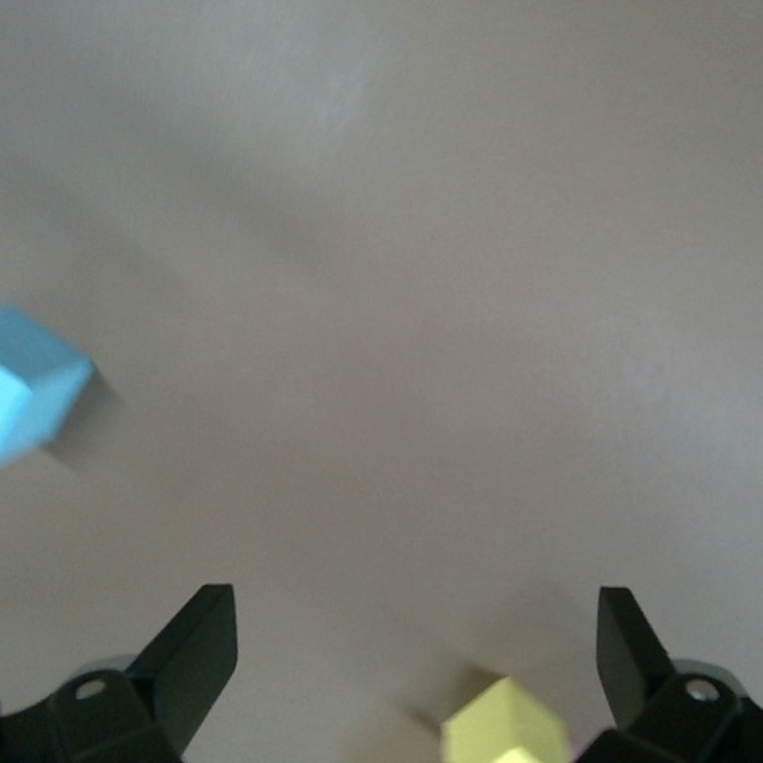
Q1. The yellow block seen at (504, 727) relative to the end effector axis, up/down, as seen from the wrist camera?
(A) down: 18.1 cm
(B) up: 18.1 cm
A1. (A) down: 18.1 cm

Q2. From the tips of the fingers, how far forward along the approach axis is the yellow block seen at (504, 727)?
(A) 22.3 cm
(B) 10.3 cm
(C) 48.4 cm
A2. (A) 22.3 cm

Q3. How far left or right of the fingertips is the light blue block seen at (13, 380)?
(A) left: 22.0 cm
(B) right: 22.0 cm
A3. (A) left: 22.0 cm

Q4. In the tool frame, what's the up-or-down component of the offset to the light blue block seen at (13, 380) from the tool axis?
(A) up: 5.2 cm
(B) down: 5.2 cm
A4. (A) up: 5.2 cm

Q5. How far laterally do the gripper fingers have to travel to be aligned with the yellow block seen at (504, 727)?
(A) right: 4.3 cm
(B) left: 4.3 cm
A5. (A) right: 4.3 cm

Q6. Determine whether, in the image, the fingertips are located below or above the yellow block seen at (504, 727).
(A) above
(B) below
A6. (A) above

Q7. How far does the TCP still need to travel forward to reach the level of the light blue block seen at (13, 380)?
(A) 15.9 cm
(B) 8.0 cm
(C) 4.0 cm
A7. (A) 15.9 cm

